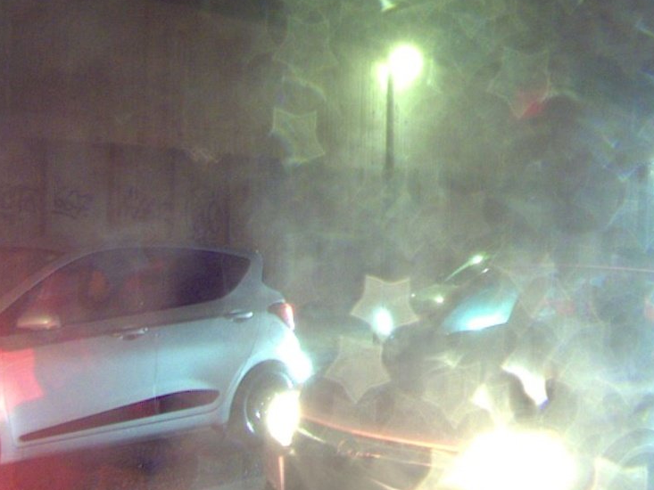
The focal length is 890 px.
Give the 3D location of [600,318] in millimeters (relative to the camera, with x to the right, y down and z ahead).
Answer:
(1630, 426, 5405)

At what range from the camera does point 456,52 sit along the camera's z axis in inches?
756

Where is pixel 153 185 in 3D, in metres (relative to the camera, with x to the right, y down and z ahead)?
(-2.59, -0.85, 13.09)

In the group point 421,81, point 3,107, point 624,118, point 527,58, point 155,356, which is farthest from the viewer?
point 624,118

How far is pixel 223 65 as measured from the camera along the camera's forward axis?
1385 centimetres

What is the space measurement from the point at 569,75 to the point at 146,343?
18274 mm

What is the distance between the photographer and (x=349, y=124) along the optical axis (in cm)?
1593

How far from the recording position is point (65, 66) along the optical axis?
39.2 feet

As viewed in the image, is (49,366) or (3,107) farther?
(3,107)

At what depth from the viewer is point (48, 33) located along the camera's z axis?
11.8 m

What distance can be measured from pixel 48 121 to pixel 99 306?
21.5 ft

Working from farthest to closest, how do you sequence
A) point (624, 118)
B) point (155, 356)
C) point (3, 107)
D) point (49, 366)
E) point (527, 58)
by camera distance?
point (624, 118) > point (527, 58) > point (3, 107) > point (155, 356) > point (49, 366)

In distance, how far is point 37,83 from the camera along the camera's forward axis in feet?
38.3

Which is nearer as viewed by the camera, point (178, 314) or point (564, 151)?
point (178, 314)

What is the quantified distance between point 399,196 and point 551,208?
214 inches

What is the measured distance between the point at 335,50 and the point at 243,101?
2336mm

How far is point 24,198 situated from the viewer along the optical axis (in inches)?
455

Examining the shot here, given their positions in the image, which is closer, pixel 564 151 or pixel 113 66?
pixel 113 66

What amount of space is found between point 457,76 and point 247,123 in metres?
5.74

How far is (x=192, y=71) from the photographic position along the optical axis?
13.5 metres

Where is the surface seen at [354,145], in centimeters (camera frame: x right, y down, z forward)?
(48, -172, 1603)

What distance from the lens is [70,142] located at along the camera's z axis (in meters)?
12.0

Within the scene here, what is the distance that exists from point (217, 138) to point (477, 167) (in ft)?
22.7
